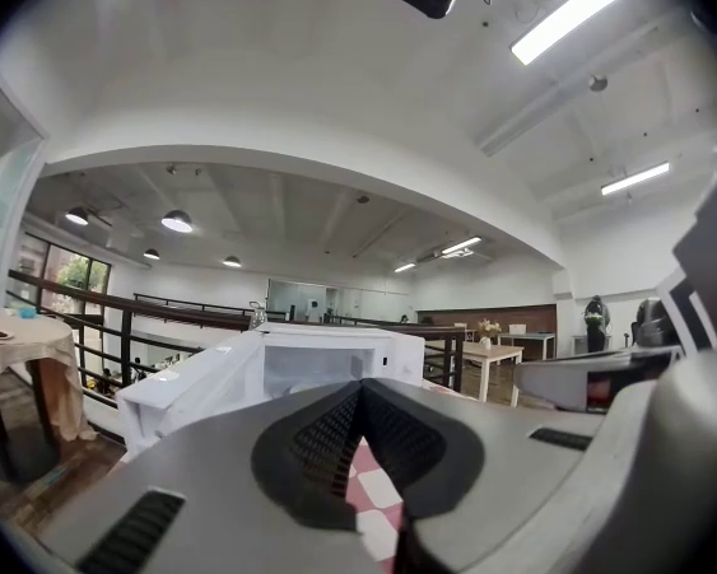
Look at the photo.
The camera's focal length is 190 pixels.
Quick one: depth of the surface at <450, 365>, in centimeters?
The surface at <450, 365> has a depth from the camera of 157.2 cm.
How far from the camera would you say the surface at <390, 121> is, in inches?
The surface at <390, 121> sits 57.6 in from the camera.
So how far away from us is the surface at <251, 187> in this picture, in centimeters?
From where the picture was taken, the surface at <251, 187> is about 260.3 cm away.
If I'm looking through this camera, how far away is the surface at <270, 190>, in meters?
Seen from the camera, the surface at <270, 190> lies at a depth of 2.699 m.
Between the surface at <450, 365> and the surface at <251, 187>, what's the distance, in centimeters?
The surface at <450, 365> and the surface at <251, 187> sit about 351.7 cm from each other.
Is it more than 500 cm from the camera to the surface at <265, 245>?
No
